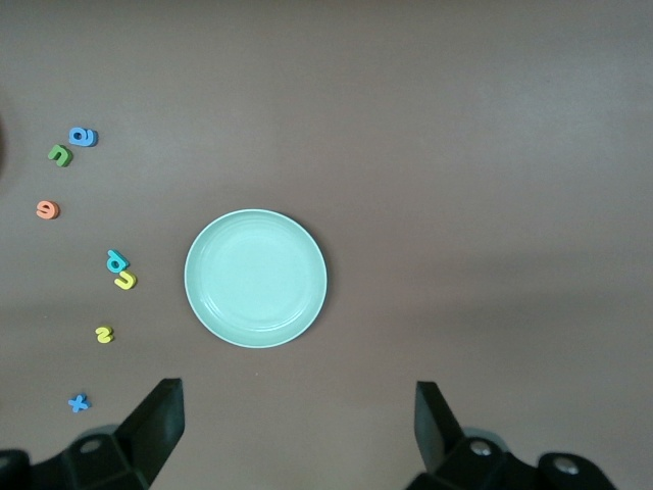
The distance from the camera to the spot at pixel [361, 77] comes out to 0.53 m.
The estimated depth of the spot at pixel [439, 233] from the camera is 0.56 m.
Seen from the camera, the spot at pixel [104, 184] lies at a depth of 0.56 m.
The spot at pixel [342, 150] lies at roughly 0.54 m from the camera.
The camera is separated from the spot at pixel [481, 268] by 0.57 m.
